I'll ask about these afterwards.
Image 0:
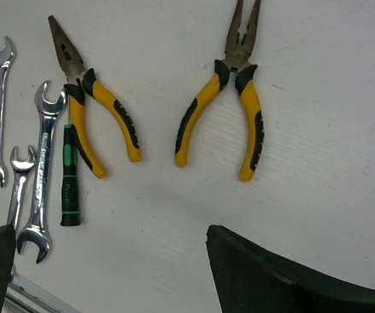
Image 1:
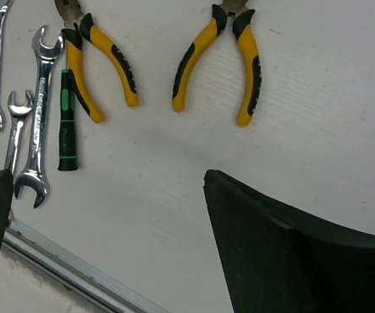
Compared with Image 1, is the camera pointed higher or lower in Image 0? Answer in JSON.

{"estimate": "higher"}

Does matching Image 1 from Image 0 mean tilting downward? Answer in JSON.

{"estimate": "yes"}

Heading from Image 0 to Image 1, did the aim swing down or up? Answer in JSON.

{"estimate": "down"}

